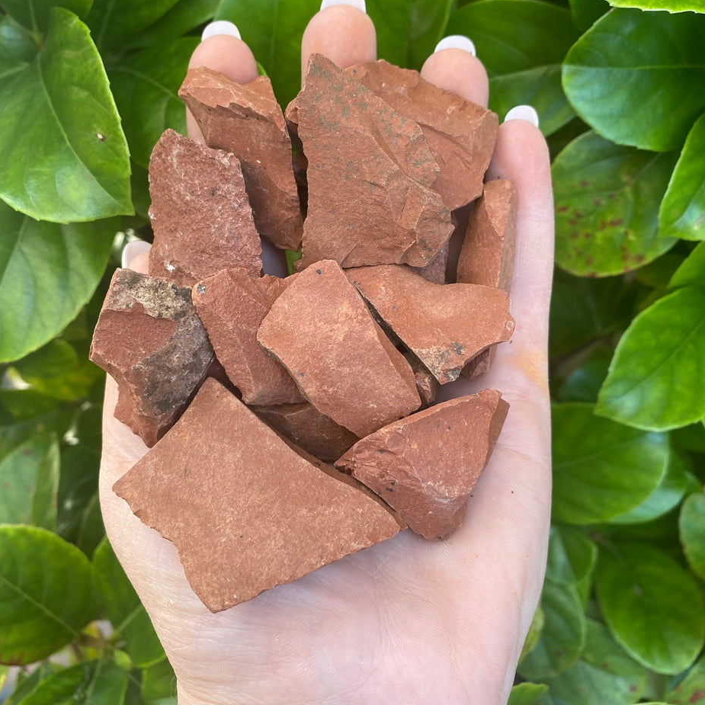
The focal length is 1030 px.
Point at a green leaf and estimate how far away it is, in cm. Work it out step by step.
Pixel: (59, 133)
Opposite edges: (56, 9), (62, 221)
Apparent size = sqrt((62 - 56)**2 + (221 - 9)**2) = 212 px
Real size ~ 5.2 cm
Distance from the camera = focal length * real size / apparent size = 1030 * 5.2 / 212 = 25.3 cm
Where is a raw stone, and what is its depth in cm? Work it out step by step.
Pixel: (246, 503)
Opposite edges: (139, 463), (386, 538)
Apparent size = sqrt((386 - 139)**2 + (538 - 463)**2) = 258 px
Real size ~ 6.2 cm
Distance from the camera = focal length * real size / apparent size = 1030 * 6.2 / 258 = 24.8 cm
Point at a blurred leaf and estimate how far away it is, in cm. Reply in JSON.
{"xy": [16, 593], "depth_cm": 28.9}
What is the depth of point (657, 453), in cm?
30.5
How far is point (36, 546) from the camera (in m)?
0.290
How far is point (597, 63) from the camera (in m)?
0.271
